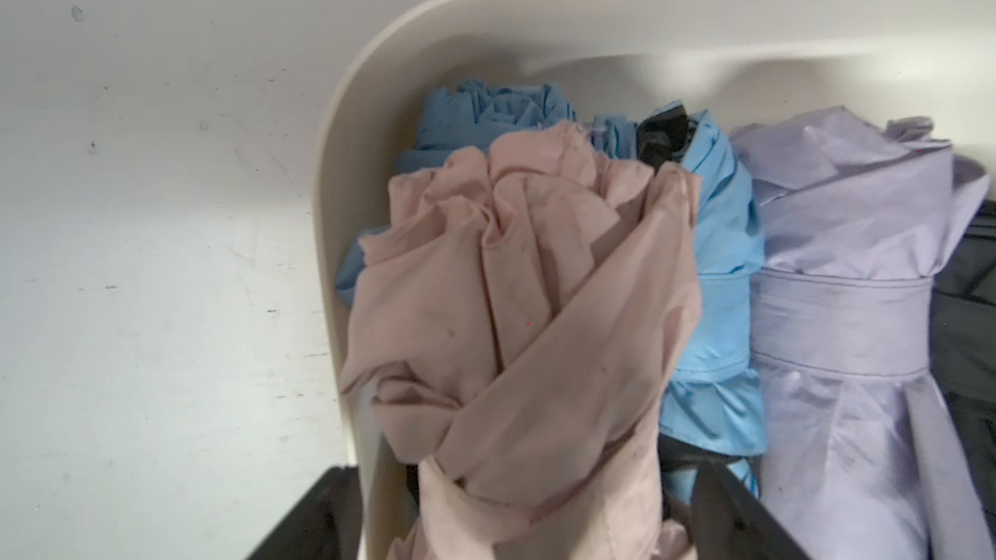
What two moves in the plane perpendicular to the gripper's axis would put the TCP in line with the pink umbrella located at <519, 326>? Tell me briefly. It needs 2 mm left and 23 mm up.
Given the gripper's current pointing direction, how far ahead of the fingertips is the pink umbrella located at <519, 326>? Tell me briefly. Something like 17 mm.
